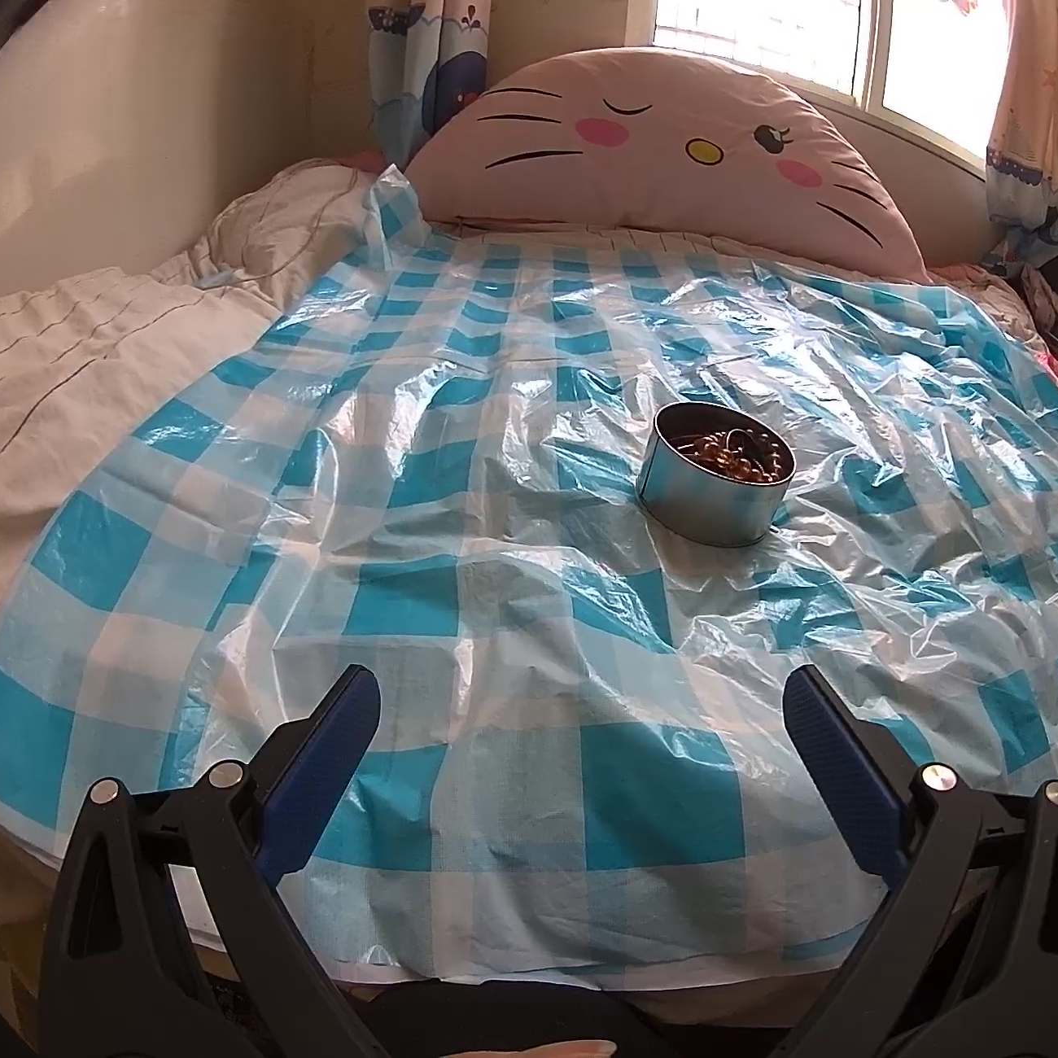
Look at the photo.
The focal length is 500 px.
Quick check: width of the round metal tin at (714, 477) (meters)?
0.090m
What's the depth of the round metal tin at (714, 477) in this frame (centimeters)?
27.8cm
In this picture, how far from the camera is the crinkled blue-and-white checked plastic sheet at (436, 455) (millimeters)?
334mm
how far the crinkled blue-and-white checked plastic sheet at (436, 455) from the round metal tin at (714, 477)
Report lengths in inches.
7.3in
